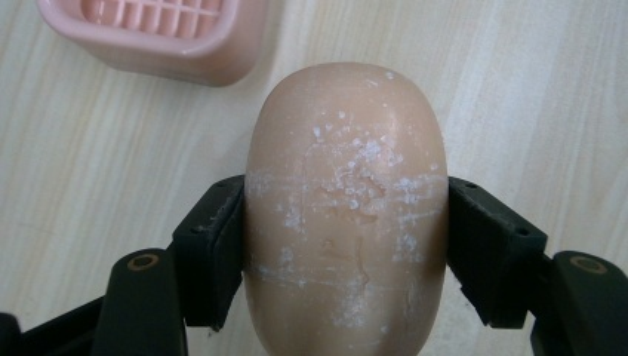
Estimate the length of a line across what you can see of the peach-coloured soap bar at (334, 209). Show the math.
Real size ≈ 5.1 cm
Edge pixels: (246, 209), (446, 209)
Apparent size = 446 − 246 = 200 px
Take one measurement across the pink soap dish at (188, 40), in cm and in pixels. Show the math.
Real size ≈ 7.7 cm
Edge pixels: (76, 43), (259, 43)
Apparent size = 259 − 76 = 183 px
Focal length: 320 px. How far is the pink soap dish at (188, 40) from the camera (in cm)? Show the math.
Depth = focal length × real size ÷ apparent size = 320 × 7.7 ÷ 183 = 13.5 cm
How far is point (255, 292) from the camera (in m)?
0.082
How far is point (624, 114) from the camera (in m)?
0.151
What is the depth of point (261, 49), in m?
0.156
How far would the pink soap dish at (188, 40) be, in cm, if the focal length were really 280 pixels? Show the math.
Depth = focal length × real size ÷ apparent size = 280 × 7.7 ÷ 183 = 11.8 cm
